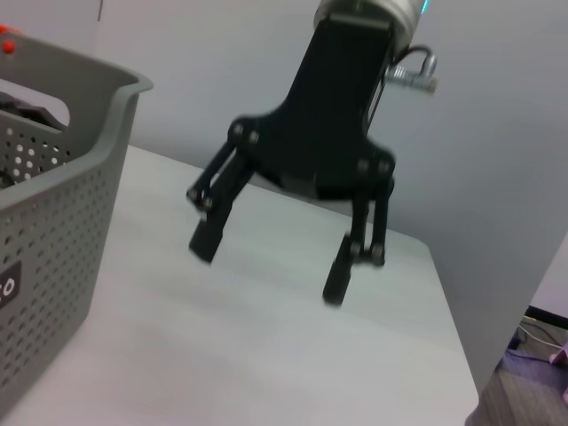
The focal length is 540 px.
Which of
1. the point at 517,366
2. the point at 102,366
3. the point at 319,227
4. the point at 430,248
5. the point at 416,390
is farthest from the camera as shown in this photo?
the point at 517,366

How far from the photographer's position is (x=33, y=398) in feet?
1.101

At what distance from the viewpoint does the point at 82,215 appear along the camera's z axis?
32.7cm

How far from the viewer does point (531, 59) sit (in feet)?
2.530

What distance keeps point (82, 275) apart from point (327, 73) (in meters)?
0.205

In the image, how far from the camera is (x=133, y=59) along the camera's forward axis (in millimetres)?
839

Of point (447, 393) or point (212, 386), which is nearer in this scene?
point (212, 386)

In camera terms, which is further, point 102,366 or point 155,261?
point 155,261

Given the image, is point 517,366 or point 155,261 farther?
point 517,366

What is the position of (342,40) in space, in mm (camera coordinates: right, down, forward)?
(37, -102, 314)

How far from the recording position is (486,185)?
837mm

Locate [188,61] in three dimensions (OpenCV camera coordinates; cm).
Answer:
(-13.7, -23.8, 83.5)

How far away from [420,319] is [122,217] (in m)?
0.345

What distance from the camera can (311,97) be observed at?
303 mm

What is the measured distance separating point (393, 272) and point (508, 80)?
0.342 meters

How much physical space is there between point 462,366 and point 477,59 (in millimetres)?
463

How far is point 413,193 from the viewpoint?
860 millimetres

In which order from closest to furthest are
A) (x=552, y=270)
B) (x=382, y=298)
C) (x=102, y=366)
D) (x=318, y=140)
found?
(x=318, y=140), (x=102, y=366), (x=382, y=298), (x=552, y=270)

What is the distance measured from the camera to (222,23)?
81.2cm

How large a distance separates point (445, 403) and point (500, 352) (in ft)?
1.773

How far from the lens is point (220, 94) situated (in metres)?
0.849

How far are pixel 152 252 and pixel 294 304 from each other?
0.501 ft

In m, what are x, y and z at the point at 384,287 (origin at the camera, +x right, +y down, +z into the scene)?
(0.125, 0.083, 0.636)
